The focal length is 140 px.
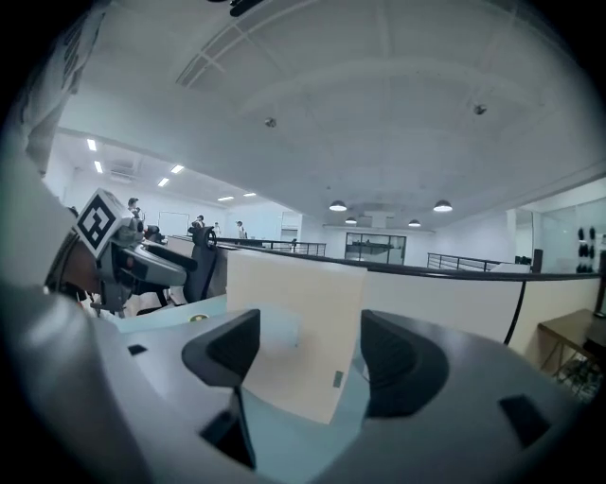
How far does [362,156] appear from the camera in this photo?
350.5 cm

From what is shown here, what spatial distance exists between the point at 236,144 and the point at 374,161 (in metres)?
3.589

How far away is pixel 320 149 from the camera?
3436 mm

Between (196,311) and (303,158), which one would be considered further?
(303,158)

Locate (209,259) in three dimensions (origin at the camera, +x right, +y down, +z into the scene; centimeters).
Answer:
(-66.2, 14.1, 83.7)

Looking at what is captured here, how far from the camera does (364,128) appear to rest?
99.27 inches

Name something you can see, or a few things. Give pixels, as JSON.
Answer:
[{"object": "box", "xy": [298, 322]}]

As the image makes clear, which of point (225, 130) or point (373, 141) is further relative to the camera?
point (373, 141)

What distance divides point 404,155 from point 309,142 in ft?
8.384

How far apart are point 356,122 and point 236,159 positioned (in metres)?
2.624

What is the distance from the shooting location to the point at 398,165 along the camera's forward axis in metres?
3.531

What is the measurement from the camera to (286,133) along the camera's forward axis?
2.880 metres

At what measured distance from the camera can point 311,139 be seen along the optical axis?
3062mm

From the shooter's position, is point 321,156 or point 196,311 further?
point 321,156

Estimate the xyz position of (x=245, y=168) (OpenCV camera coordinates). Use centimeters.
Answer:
(-138.9, -154.9, 281.2)

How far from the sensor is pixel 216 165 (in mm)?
2254

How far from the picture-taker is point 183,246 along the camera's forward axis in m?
1.344

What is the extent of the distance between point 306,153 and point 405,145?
8.508 ft
